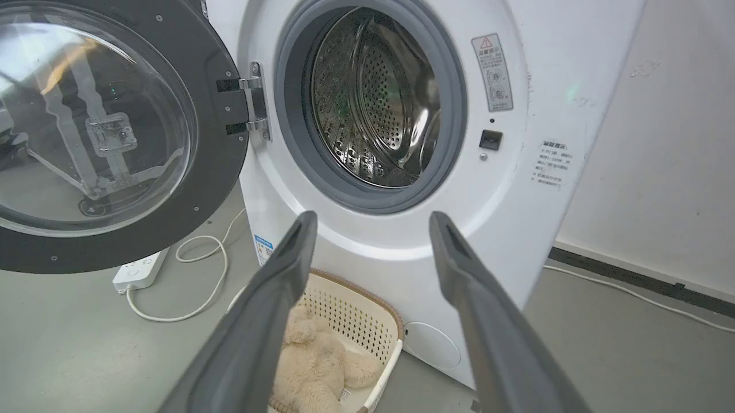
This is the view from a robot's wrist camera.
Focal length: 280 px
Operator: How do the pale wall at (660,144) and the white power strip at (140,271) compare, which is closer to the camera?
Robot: pale wall
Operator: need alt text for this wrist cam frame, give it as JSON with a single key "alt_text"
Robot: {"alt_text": "Gripper fingers in front of an open front-loading washing machine, with a plush toy in a basket on the floor below"}
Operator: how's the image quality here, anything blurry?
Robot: The scene is evenly lit and mostly clear, but the gripper fingers up close are blurry.
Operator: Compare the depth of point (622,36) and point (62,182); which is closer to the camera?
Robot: point (622,36)
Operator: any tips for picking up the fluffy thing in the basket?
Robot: Grip it gently around its soft body and lift it straight up so it doesn't snag on the basket rim.
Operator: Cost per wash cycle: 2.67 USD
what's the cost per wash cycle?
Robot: 2.67 USD
